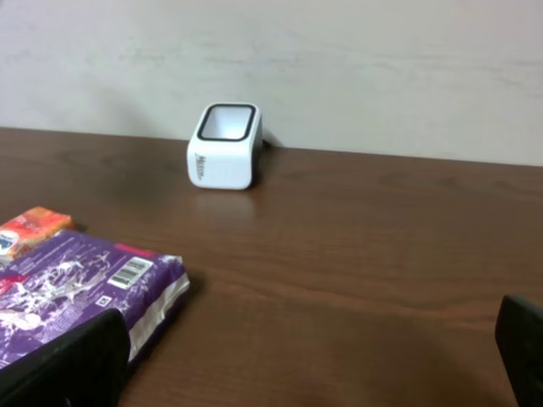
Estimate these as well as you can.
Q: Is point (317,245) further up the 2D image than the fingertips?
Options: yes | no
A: yes
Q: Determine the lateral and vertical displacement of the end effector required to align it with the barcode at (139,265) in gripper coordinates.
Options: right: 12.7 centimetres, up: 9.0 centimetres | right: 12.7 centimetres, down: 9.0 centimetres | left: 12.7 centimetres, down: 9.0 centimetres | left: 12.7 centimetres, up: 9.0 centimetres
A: left: 12.7 centimetres, down: 9.0 centimetres
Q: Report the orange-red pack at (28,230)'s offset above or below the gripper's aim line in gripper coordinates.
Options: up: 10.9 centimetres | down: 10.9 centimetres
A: down: 10.9 centimetres
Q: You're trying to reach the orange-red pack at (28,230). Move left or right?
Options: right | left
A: left
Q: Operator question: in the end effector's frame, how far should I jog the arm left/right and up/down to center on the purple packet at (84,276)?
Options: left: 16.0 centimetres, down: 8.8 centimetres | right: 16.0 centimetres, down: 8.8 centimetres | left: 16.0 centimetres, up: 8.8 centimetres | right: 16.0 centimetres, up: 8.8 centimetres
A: left: 16.0 centimetres, down: 8.8 centimetres
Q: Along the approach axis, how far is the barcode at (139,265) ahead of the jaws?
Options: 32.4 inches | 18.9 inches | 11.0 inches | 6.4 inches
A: 6.4 inches
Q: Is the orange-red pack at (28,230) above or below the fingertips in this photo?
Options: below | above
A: above
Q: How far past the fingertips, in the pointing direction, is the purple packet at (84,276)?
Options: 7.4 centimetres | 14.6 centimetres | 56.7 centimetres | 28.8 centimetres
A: 14.6 centimetres
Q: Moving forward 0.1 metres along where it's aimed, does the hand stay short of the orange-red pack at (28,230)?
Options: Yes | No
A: Yes
